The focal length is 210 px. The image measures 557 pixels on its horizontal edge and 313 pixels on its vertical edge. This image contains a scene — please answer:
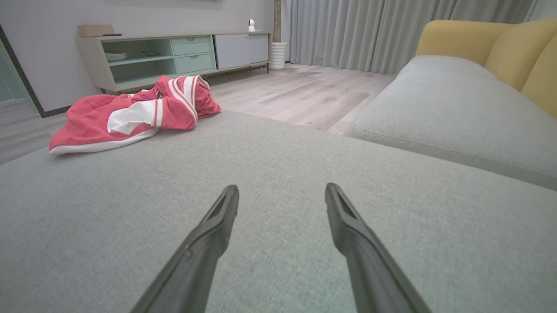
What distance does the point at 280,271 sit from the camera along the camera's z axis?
0.535 feet

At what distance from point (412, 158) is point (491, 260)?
0.178m

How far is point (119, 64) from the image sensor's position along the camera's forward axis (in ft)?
5.030

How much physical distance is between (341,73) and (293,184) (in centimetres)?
323.2

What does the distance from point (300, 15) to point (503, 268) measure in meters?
4.178

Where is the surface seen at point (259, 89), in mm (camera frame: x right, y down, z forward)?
(-202, -862, 2181)

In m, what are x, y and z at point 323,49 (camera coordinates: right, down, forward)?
(0.735, -2.031, 3.463)

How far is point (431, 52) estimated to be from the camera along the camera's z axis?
2.105 metres

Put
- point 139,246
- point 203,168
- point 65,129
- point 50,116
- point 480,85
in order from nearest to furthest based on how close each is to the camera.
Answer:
point 139,246 → point 203,168 → point 65,129 → point 480,85 → point 50,116

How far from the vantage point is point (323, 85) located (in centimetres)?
238.5

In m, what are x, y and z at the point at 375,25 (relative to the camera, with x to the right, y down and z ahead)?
(1.358, -2.087, 2.935)

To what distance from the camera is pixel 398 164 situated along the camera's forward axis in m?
0.292

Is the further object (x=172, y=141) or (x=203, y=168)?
(x=172, y=141)

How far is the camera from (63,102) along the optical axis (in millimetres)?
1603

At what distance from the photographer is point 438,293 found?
14.6 centimetres

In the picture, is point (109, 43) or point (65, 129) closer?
point (65, 129)

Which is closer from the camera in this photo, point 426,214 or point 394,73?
point 426,214

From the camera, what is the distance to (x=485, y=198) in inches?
9.08

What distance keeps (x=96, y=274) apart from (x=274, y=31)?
3565 millimetres

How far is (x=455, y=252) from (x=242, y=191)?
0.664 ft

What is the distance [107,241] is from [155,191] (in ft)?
0.221

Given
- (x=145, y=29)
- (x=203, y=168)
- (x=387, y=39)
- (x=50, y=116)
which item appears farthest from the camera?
(x=387, y=39)

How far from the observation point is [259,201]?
224 millimetres
